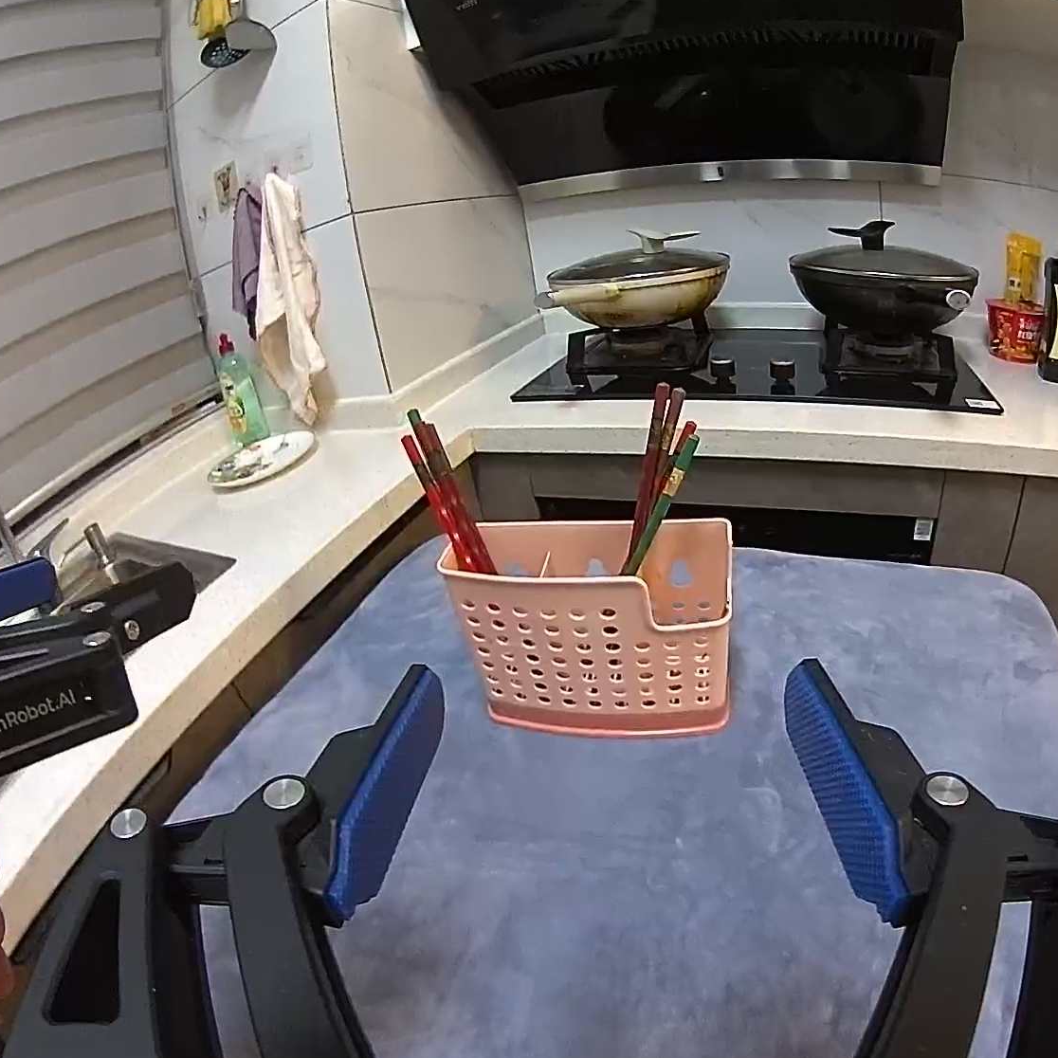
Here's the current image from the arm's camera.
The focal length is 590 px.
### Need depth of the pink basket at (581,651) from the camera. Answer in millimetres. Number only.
377

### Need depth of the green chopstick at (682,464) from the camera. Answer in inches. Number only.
14

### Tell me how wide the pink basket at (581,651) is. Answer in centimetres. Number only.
18

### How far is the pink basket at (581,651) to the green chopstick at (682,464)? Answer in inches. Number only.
5

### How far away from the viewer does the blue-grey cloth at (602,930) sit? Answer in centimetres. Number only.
29

